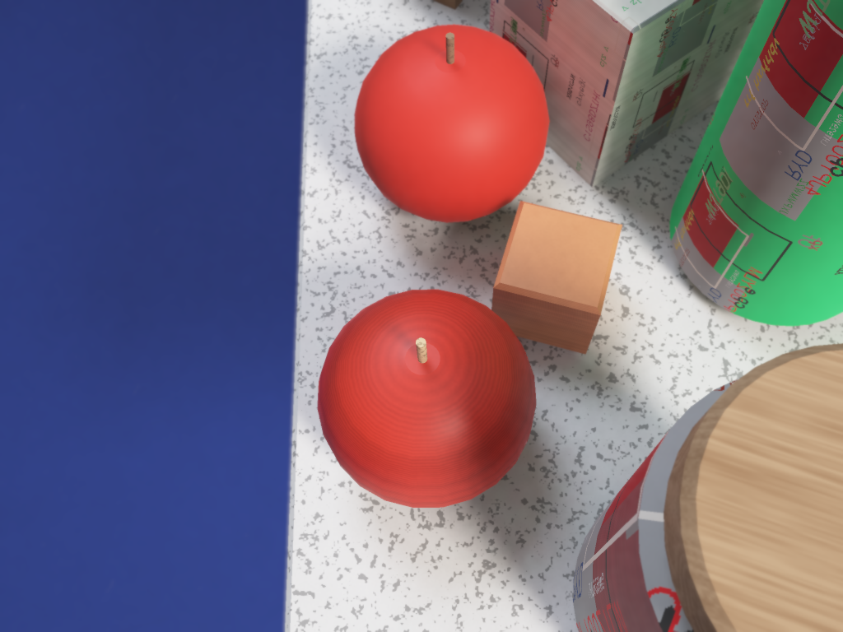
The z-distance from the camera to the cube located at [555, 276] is 0.234 m.
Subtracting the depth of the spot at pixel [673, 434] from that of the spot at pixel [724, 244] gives 0.087 m.
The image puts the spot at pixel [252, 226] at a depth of 1.153 m.
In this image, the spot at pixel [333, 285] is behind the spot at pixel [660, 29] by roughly 0.046 m.
